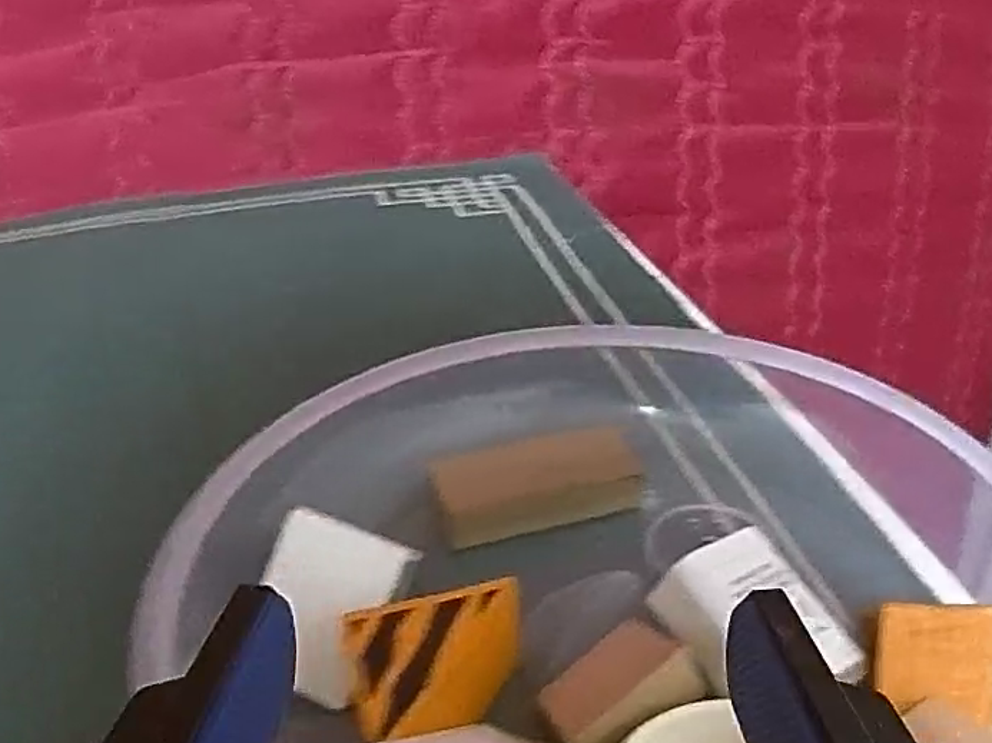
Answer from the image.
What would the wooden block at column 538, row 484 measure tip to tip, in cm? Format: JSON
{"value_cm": 6.1}
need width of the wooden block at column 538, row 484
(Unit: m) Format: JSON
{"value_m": 0.029}
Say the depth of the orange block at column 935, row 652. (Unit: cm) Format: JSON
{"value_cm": 17.4}
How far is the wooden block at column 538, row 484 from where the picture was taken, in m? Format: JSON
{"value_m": 0.256}
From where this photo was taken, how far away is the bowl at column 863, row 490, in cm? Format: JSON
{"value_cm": 26.5}
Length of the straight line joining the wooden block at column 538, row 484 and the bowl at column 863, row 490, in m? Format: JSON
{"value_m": 0.105}
